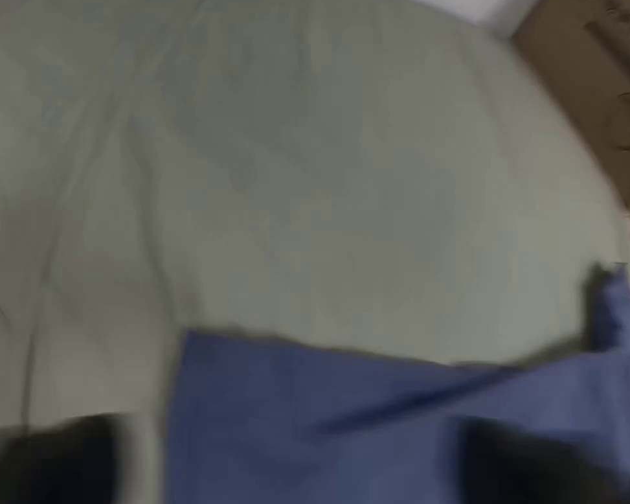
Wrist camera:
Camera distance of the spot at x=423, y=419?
roughly 23.5 cm

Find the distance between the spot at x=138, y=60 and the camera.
roughly 33.8 cm

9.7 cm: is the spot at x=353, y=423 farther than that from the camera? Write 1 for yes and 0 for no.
1

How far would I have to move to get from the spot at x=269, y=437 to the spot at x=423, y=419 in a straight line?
roughly 10.8 cm

